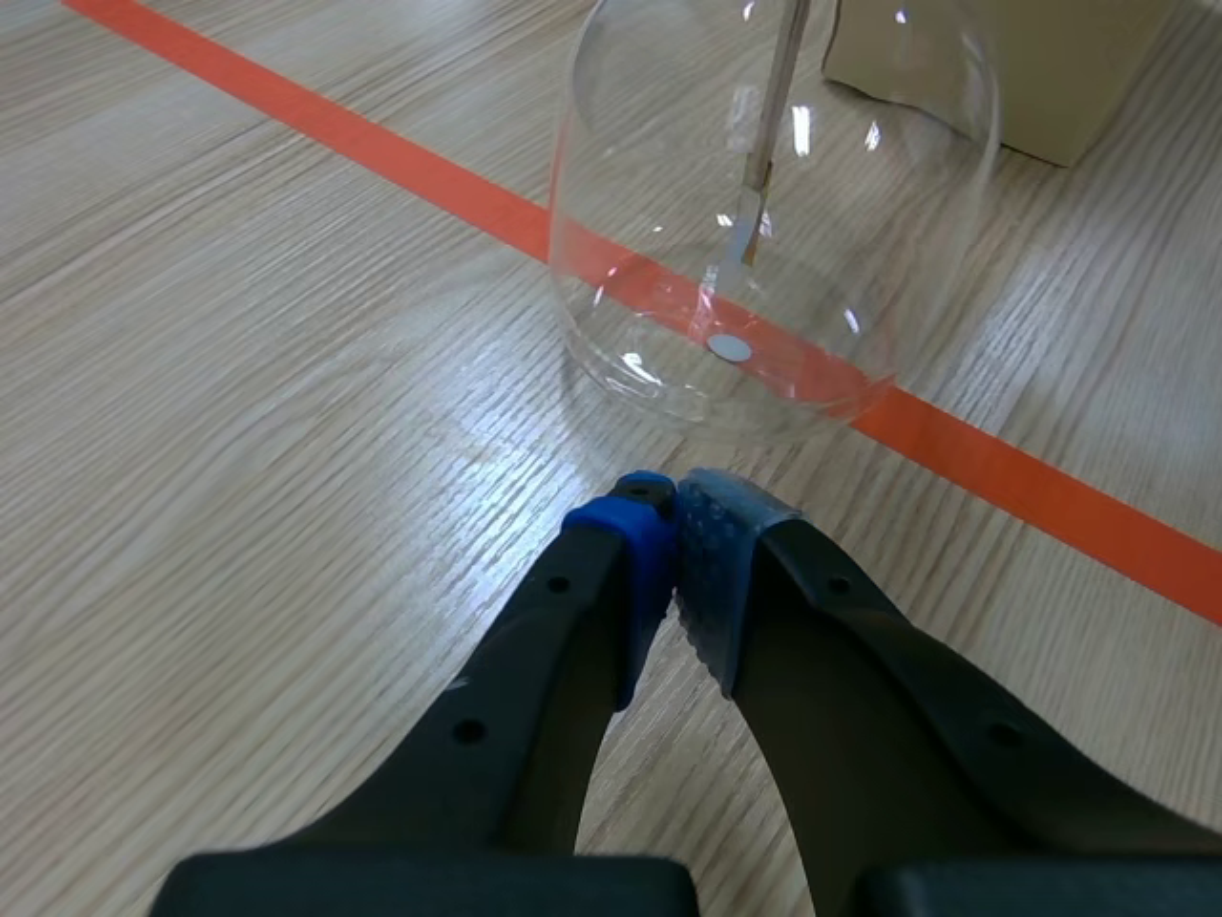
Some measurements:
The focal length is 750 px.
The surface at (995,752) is seventy-two millimetres above the table.
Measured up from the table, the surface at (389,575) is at zero millimetres.
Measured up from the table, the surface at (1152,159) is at zero millimetres.
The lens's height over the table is one hundred fifty millimetres.
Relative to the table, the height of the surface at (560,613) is fifty-five millimetres.
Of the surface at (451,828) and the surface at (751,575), the surface at (751,575) is lower.
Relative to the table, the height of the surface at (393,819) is seventy-five millimetres.
